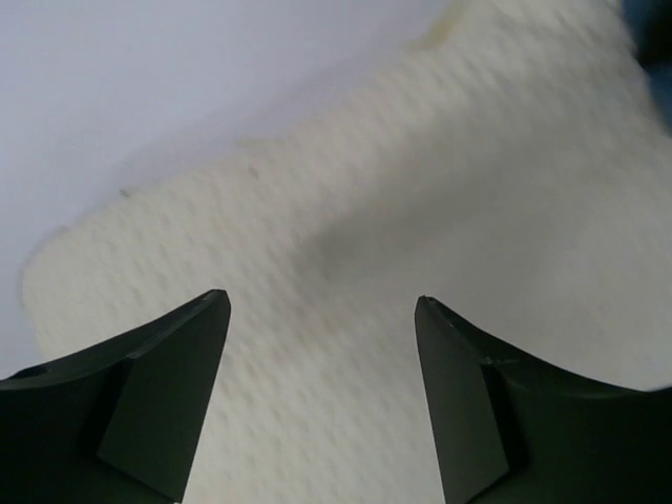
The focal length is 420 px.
Operator: Sideways adjustment for the fabric at x=490, y=179? Roughly is fine.
Robot: It's 10 centimetres to the right.
Operator: How far is it, along the gripper's heading, from the fingertips to the fabric at x=490, y=179? Roughly is fine.
Robot: Approx. 12 centimetres.
